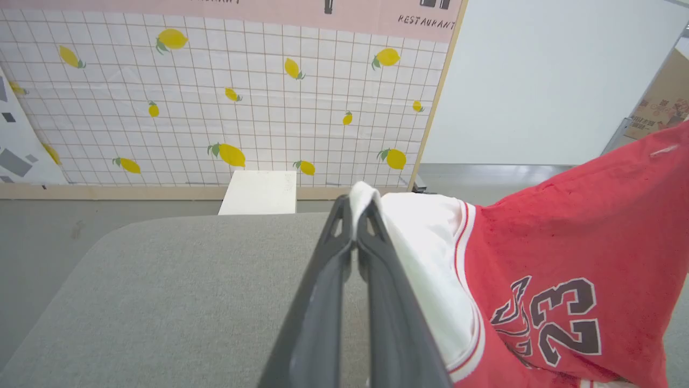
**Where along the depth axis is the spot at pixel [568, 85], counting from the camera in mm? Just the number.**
1129

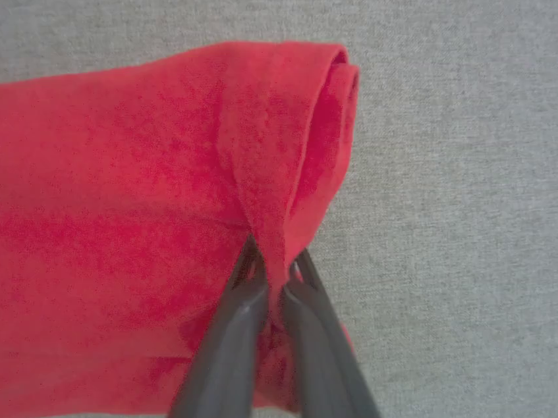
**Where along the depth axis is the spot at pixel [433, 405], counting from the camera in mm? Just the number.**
144

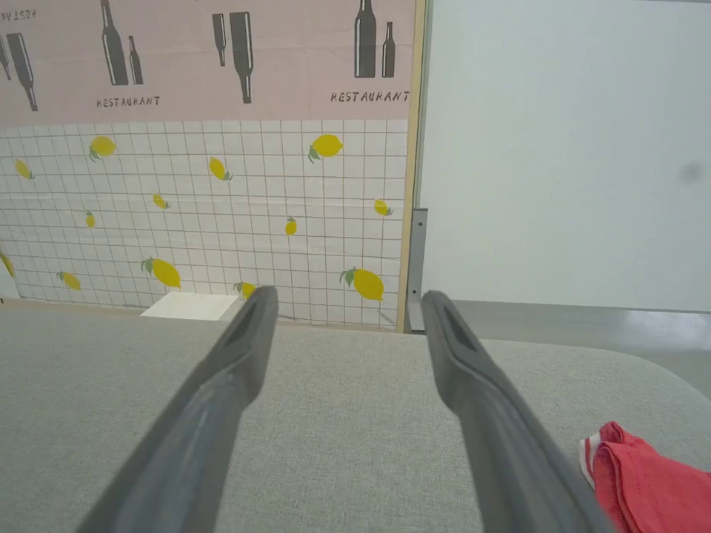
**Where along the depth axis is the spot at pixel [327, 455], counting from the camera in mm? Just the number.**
299

